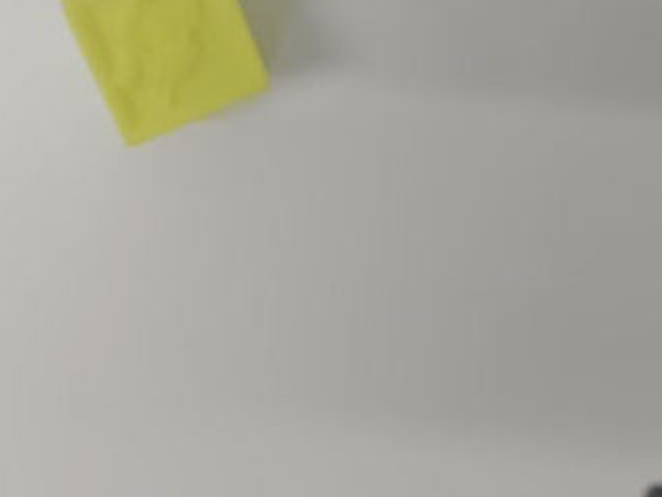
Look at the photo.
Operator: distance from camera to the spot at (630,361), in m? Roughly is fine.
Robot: 0.42 m
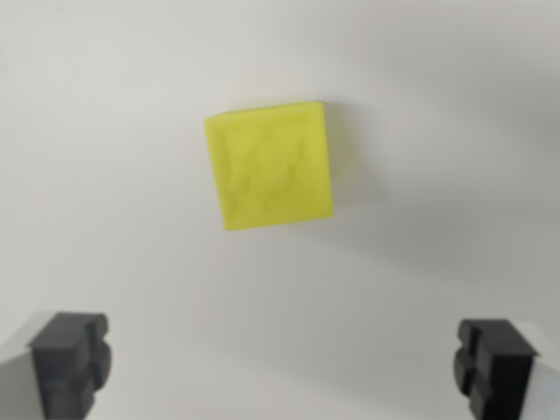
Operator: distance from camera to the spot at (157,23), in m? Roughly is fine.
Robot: 0.24 m
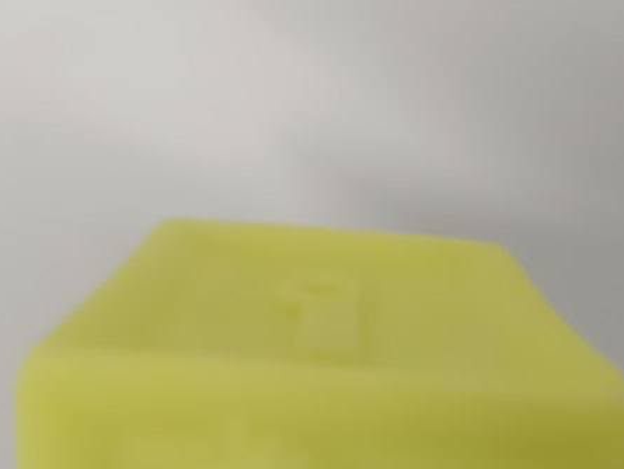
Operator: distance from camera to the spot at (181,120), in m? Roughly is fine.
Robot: 0.18 m
